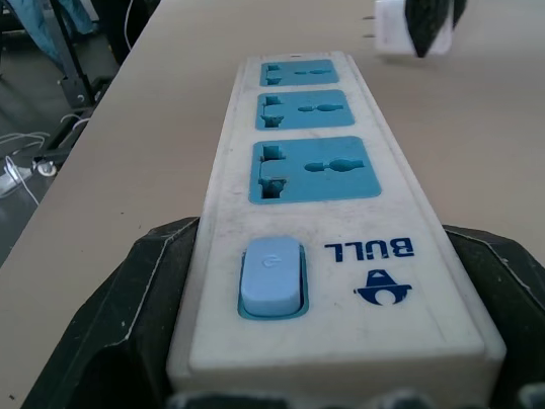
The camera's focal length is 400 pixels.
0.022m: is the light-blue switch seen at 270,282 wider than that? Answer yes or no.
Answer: No.
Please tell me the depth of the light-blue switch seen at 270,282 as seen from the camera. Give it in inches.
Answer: 2.8in.
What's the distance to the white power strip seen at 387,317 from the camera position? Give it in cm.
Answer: 6.8cm.
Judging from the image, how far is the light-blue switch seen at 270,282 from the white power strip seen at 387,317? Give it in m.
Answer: 0.021m.
